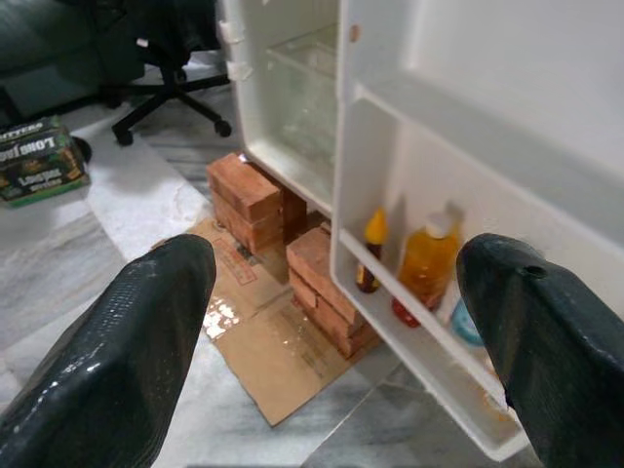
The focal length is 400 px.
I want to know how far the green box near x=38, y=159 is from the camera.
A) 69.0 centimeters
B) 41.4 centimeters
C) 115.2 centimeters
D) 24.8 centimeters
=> C
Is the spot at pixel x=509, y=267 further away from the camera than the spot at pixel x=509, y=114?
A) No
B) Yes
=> A
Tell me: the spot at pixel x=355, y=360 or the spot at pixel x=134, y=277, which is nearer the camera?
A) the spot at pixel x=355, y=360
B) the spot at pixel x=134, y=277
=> B
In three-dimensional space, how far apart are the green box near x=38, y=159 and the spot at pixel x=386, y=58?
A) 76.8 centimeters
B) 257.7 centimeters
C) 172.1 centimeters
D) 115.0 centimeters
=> D
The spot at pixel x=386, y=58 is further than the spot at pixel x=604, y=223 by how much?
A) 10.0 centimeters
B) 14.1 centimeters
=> B
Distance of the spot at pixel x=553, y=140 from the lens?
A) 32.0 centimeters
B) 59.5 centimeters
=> A
